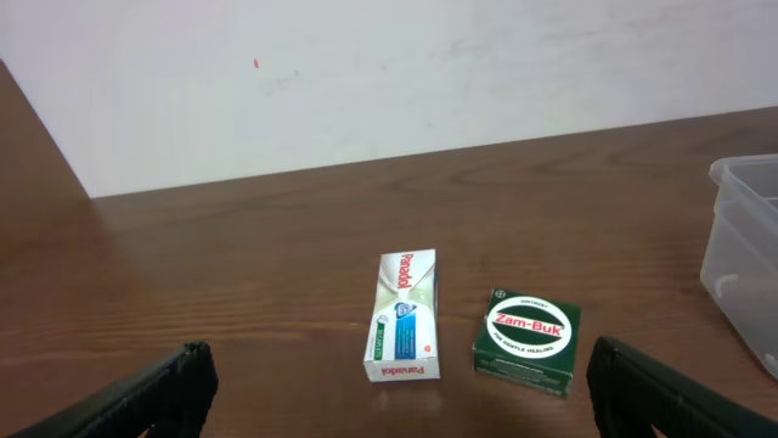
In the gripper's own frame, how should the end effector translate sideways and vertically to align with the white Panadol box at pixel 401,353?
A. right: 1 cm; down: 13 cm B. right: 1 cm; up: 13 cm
A

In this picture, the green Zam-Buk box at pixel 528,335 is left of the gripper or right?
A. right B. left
A

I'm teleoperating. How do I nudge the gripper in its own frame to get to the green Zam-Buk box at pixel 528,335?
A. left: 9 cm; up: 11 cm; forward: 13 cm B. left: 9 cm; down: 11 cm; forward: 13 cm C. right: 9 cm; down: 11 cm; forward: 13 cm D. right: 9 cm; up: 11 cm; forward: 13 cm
C

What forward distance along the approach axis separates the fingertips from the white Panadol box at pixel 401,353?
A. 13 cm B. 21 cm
A

